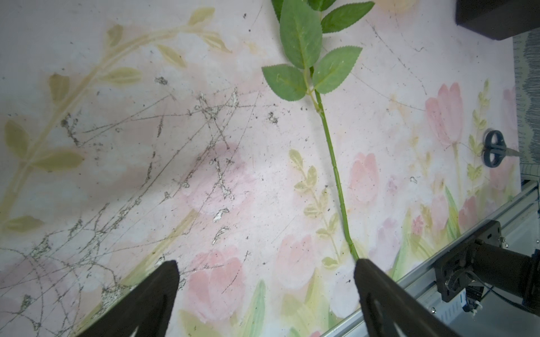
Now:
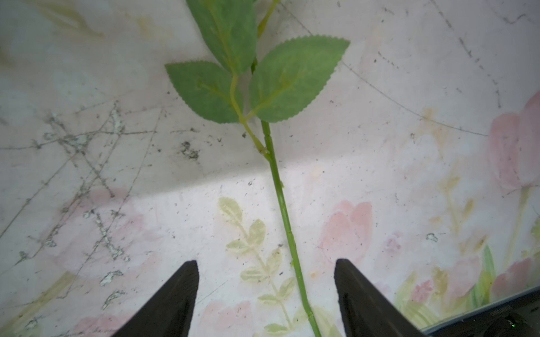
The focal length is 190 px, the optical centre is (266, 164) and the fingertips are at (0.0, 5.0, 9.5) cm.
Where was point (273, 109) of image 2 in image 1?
[325, 85]
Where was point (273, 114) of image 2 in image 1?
[324, 88]
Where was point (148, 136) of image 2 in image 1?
[251, 108]
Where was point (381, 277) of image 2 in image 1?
[390, 212]
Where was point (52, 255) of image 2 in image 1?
[185, 195]
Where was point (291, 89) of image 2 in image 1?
[335, 73]
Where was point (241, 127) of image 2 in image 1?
[301, 102]
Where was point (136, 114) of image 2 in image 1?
[245, 95]
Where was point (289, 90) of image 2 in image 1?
[334, 73]
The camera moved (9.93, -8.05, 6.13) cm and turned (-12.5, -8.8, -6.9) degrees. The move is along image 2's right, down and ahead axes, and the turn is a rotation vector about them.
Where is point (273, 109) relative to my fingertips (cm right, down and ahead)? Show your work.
In image 1: (325, 85)
Lens distortion: small
Without the rotation = (325, 85) rotated by (12.5, 8.8, 6.9) degrees = (383, 34)
Parallax in x = 383 - 273 = 110 px
Pixels from centre = 383 - 266 = 117 px
Depth = (focal length * move right - pixels from centre * move ahead) / parallax = (190 * 9.93 - 117 * 6.13) / 110 = (1886.7 - 717.21) / 110 = 1169.49 / 110 = 10.6 cm
Right of the camera: about 0.4 cm
Down from the camera: about -2.8 cm
Offset = (right, down, depth) - fingertips = (0.4, -2.8, 10.6) - (0.0, 5.0, 9.5) = (0.4, -7.8, 1.1) cm
Would closing now pinch that exact spot? no
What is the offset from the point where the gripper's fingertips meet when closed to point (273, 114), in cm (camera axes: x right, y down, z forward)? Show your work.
In image 1: (324, 88)
Lens distortion: small
Without the rotation = (324, 88) rotated by (12.5, 8.8, 6.9) degrees = (381, 38)
Parallax in x = 381 - 273 = 108 px
Pixels from centre = 381 - 266 = 115 px
Depth = (focal length * move right - pixels from centre * move ahead) / parallax = (190 * 9.93 - 115 * 6.13) / 108 = (1886.7 - 704.95) / 108 = 1181.75 / 108 = 10.9 cm
Right of the camera: about 0.4 cm
Down from the camera: about -2.7 cm
Offset = (right, down, depth) - fingertips = (0.4, -2.7, 10.9) - (0.0, 5.0, 9.5) = (0.4, -7.7, 1.4) cm
Would closing now pinch that exact spot? no
